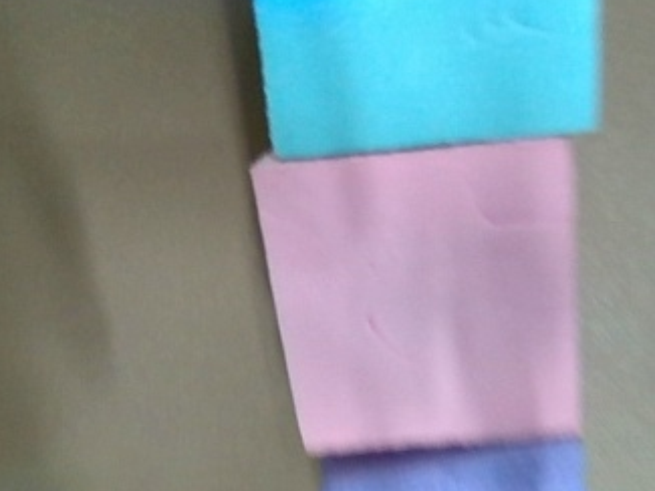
what is distance of the spot at (418,304) to the camera
Tell me briefly.
Answer: Depth: 154 millimeters.
Judging from the image, how far is the spot at (359,435) from the spot at (57,1)? Tell me briefly.
Answer: Straight line: 127 millimeters.
What depth does the camera see the spot at (426,395) at? Tell me briefly.
Answer: The camera is 159 millimeters from the spot at (426,395).
